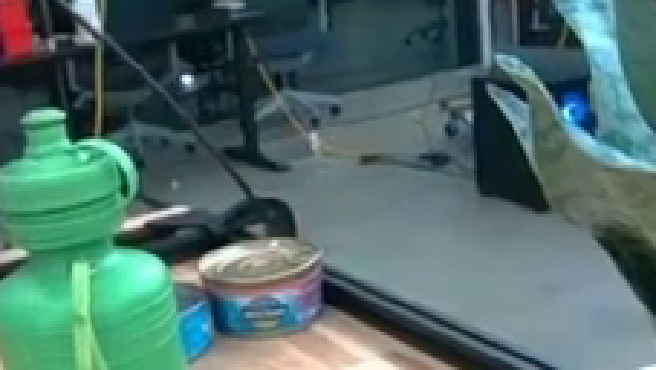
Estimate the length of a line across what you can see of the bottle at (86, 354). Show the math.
True size ≈ 6.6 cm
Edges: (3, 367), (177, 340)
Size in pixels = sqrt((177 - 3)^2 + (367 - 340)^2) = 176 px
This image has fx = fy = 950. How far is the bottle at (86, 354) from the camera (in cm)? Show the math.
Depth = focal length * true size / size in pixels = 950 * 6.6 / 176 = 35.6 cm
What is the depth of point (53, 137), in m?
0.342
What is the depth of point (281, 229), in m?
0.822
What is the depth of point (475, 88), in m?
3.809
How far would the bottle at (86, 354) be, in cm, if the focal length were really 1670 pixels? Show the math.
Depth = focal length * true size / size in pixels = 1670 * 6.6 / 176 = 62.6 cm
